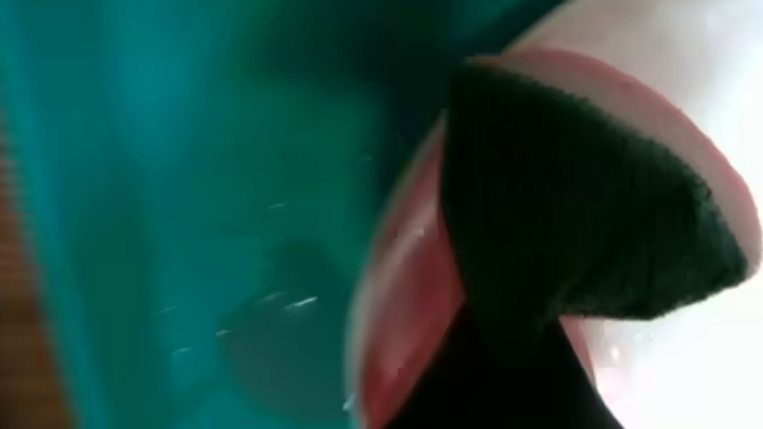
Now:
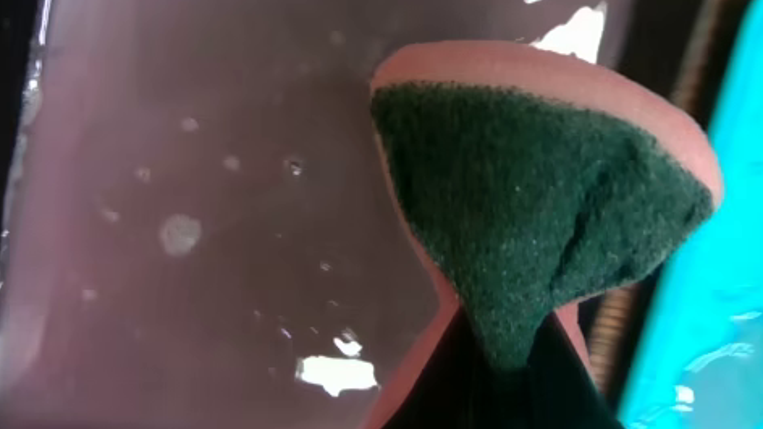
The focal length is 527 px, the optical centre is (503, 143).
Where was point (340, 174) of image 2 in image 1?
out of view
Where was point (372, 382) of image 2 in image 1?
out of view
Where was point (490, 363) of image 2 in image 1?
on the gripper
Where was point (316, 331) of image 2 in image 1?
out of view
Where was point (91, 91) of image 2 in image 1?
out of view
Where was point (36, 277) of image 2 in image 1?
out of view
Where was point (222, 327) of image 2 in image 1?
out of view
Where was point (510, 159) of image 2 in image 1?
moved
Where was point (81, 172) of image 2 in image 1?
out of view
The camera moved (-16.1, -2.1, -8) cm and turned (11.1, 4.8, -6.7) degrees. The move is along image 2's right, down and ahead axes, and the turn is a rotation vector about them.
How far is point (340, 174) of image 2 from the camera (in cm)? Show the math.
Match in image 1: out of view, so can't triangulate
Depth ≈ 17.2 cm
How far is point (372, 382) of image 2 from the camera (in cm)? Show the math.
Match in image 1: out of view, so can't triangulate
Depth ≈ 18.7 cm
